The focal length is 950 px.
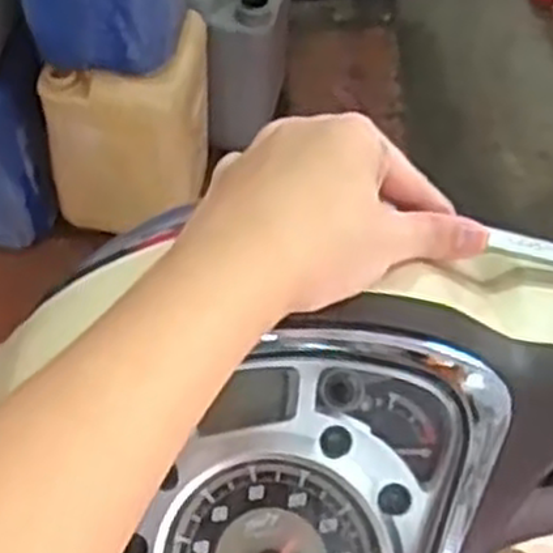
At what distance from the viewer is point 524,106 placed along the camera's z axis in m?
2.114

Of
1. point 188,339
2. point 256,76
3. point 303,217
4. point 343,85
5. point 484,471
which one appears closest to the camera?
point 188,339

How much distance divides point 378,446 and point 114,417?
16.2 centimetres

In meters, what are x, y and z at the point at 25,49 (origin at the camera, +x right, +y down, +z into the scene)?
(-0.420, -0.382, 1.555)

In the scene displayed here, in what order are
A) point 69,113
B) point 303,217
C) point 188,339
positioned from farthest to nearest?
point 69,113 > point 303,217 > point 188,339

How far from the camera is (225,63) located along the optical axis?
5.782 ft

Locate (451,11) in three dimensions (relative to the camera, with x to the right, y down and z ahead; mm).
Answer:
(395, -605, 2226)

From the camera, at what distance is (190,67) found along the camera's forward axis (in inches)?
64.34

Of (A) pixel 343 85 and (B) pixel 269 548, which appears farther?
(A) pixel 343 85

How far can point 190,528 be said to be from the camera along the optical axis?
399 mm

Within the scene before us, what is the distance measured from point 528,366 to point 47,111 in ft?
4.471

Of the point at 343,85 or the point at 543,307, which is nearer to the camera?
the point at 543,307

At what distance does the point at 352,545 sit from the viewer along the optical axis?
399 mm

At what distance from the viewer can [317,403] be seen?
39.5 cm

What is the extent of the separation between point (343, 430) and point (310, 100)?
5.740ft

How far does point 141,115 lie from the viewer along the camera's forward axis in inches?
63.64

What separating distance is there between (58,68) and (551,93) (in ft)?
3.577

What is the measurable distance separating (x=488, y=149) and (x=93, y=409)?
1928 millimetres

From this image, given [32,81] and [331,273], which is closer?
[331,273]

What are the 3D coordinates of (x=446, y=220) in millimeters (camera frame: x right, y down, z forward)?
(71, -24, 413)

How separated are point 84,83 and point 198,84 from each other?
21.7 cm

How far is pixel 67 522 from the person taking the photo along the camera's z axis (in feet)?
0.791

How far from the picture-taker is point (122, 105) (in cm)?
159.6
